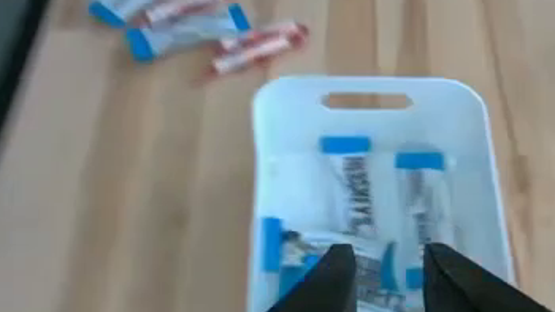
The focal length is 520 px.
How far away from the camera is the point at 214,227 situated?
0.36 meters

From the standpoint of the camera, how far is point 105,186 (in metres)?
0.38

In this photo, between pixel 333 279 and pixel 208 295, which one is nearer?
pixel 333 279

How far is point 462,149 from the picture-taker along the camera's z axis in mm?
328

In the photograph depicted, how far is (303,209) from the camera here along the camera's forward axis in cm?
35.1

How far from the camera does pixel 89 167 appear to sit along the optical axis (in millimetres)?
386

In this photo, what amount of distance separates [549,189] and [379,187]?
0.13 metres

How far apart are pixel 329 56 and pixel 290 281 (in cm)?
19.2

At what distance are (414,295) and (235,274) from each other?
0.12 meters

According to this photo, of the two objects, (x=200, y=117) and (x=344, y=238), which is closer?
(x=344, y=238)

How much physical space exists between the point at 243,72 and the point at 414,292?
21.7 centimetres

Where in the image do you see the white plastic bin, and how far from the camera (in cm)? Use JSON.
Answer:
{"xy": [271, 116], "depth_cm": 32.6}

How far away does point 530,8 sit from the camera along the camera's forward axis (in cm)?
43.5

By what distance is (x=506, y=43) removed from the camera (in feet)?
1.37

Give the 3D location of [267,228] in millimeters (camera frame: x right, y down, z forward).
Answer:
(-5, 45, 323)

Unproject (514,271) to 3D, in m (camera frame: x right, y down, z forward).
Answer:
(0.158, 0.077, 0.323)

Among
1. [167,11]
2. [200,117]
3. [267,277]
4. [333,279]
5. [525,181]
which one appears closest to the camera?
[333,279]

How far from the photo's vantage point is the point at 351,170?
0.35 metres
